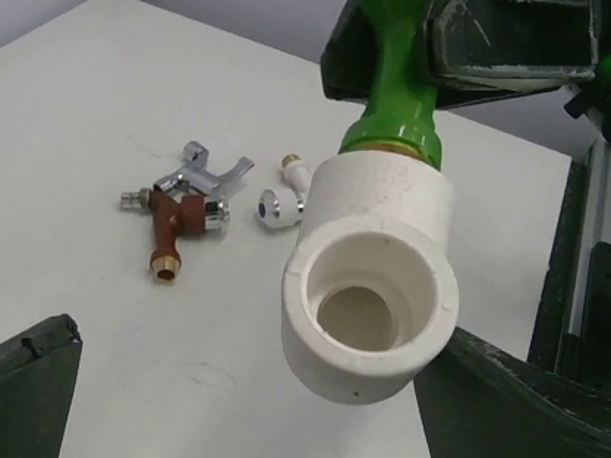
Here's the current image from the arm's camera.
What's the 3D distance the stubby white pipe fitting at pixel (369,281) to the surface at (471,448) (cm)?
4.0 cm

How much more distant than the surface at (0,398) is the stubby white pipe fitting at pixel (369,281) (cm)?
3.6 cm

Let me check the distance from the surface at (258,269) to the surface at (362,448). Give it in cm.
18.3 cm

